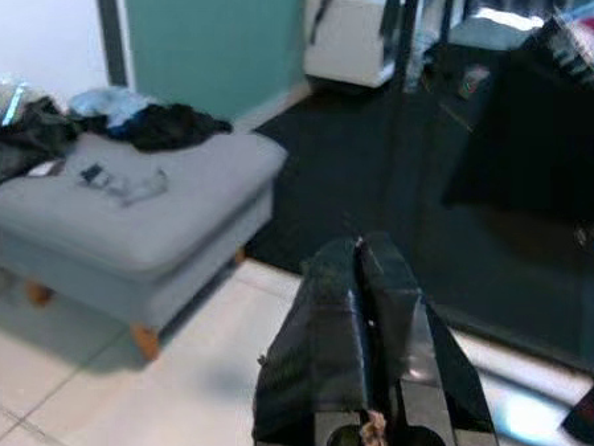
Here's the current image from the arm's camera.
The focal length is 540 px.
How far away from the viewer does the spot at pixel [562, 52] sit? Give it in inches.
Approx. 18.7 inches.
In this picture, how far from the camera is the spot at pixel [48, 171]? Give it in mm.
Approx. 1004 millimeters.
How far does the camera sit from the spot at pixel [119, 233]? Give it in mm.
Approx. 873 millimeters.
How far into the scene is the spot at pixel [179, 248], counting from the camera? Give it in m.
Approx. 0.904 meters.
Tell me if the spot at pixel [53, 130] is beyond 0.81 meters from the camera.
Yes.
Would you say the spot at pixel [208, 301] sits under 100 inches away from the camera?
Yes.
